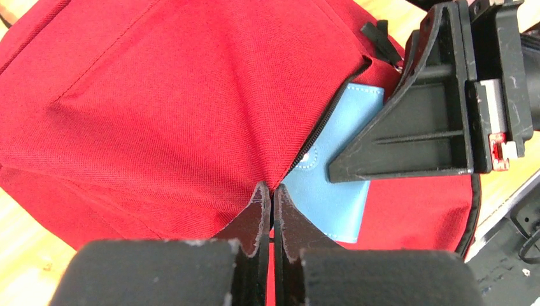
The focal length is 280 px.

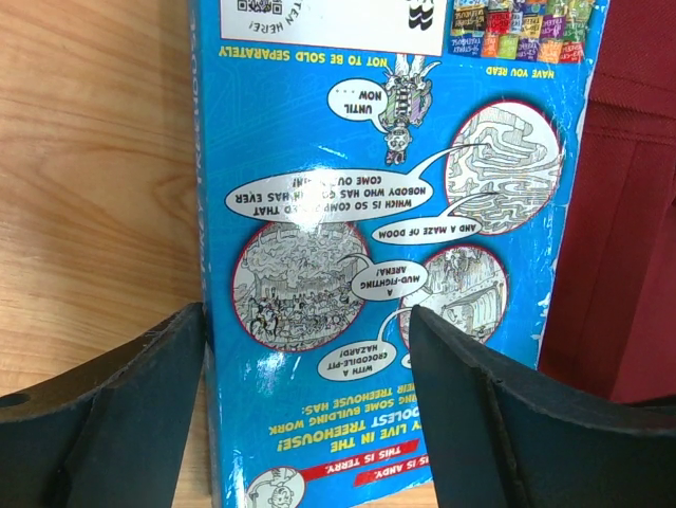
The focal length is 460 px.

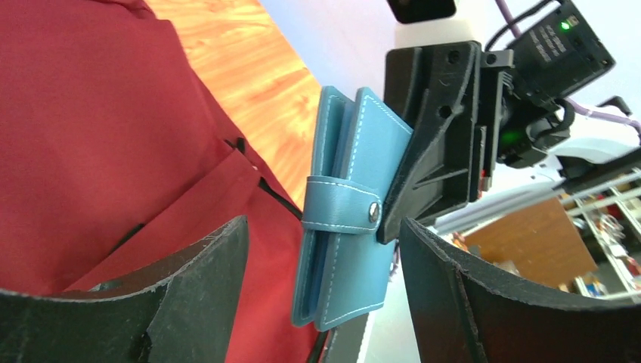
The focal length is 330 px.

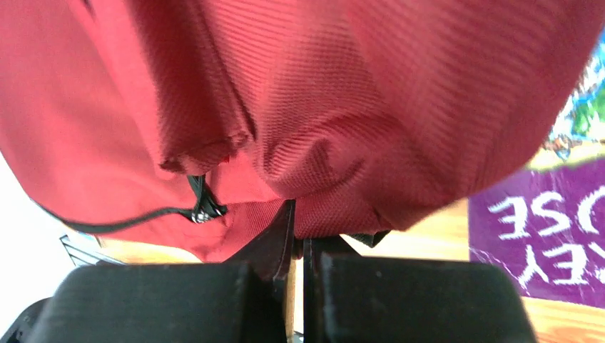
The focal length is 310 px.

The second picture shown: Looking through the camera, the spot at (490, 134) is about 6.0 inches away.
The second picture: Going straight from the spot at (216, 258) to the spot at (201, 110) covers 1.6 inches.
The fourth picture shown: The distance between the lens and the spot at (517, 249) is 4.3 inches.
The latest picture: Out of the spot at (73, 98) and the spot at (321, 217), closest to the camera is the spot at (321, 217).
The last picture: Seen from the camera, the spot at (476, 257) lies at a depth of 4.7 inches.
